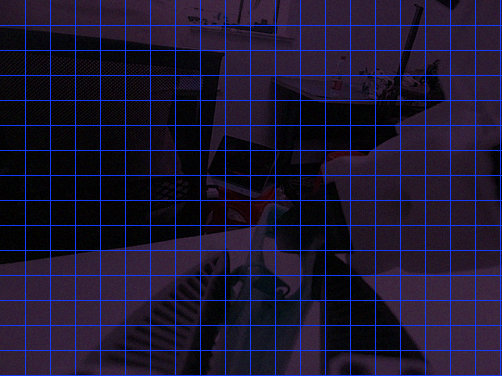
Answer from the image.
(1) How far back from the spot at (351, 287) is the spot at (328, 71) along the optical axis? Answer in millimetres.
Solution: 2505 millimetres
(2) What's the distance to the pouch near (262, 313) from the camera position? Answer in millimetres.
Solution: 124 millimetres
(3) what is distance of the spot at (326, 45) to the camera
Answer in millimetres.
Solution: 2520 millimetres
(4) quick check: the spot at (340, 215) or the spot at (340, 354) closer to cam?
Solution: the spot at (340, 354)
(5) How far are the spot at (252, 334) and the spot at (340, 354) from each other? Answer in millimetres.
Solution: 50 millimetres
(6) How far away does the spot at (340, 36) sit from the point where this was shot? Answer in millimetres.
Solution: 2531 millimetres
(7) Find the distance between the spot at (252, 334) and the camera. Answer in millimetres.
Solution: 123 millimetres
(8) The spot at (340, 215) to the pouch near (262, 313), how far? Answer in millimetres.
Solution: 44 millimetres
